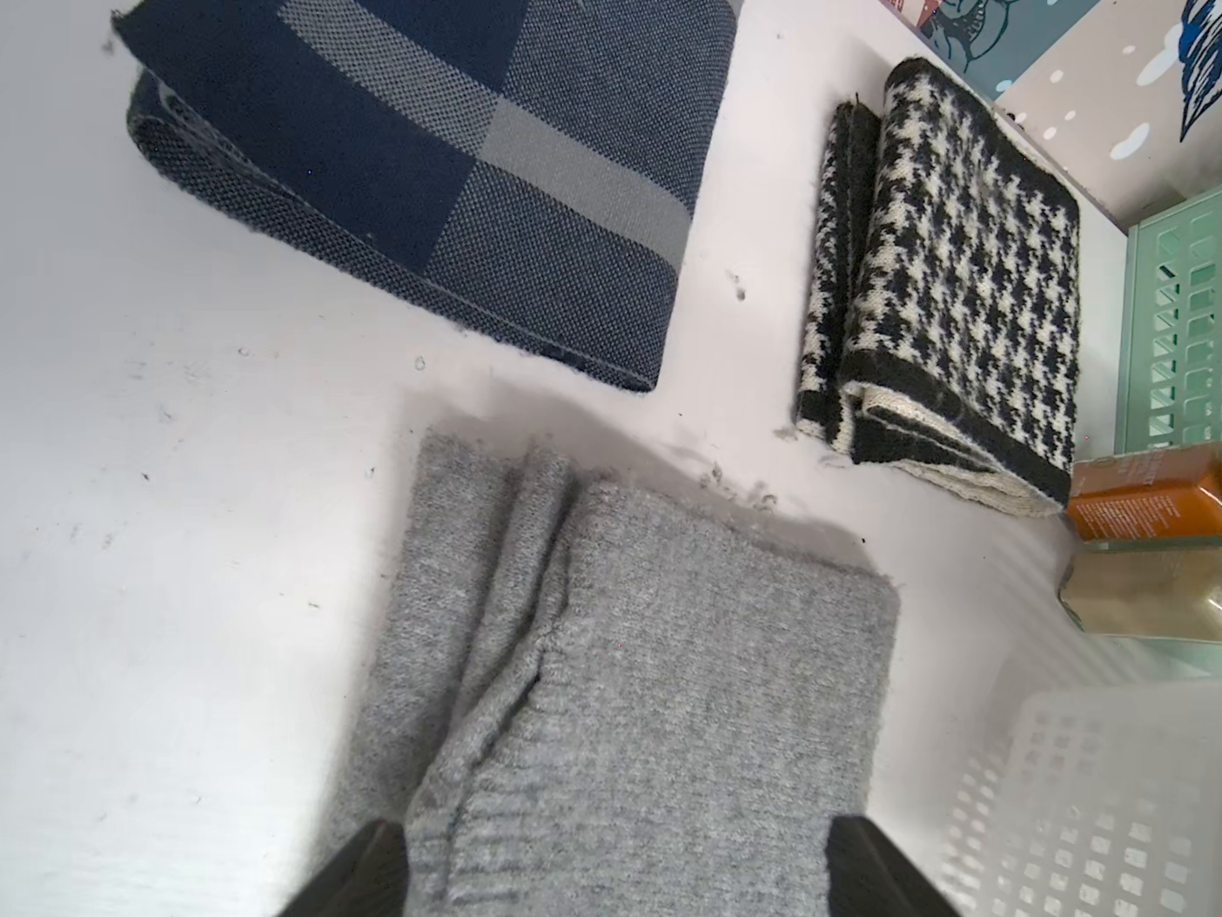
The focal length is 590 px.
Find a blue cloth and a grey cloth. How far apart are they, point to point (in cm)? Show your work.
Blue cloth: at (469, 147), depth ~ 24.5 cm
Grey cloth: at (621, 721), depth ~ 21.7 cm
Offset in the image plane ~ 22.4 cm
Depth offset = 24.5 - 21.7 = 2.8 cm
Total distance = sqrt(offset in the image plane**2 + depth offset**2) = sqrt(22.4**2 + 2.8**2) = 22.6 cm
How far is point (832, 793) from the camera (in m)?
0.254
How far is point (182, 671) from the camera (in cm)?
20.4
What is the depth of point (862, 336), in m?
0.300
